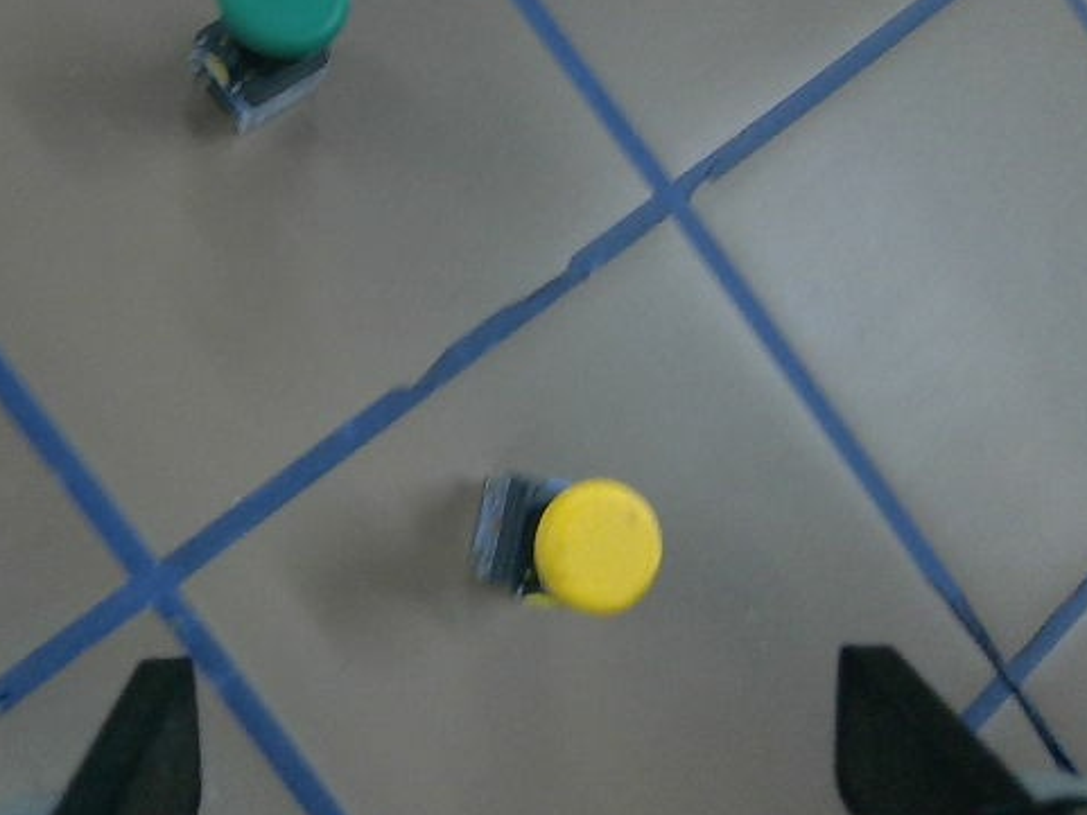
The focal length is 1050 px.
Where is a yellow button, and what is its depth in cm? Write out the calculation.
Position in the image: (599, 540)
Edges: (597, 479), (597, 612)
Apparent size = 612 - 479 = 133 px
Physical size: about 3.7 cm
Distance = focal length * physical size / apparent size = 1050 * 3.7 / 133 = 29.2 cm
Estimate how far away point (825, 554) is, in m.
0.401
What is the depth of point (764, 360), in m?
0.405
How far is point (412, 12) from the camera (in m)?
0.386
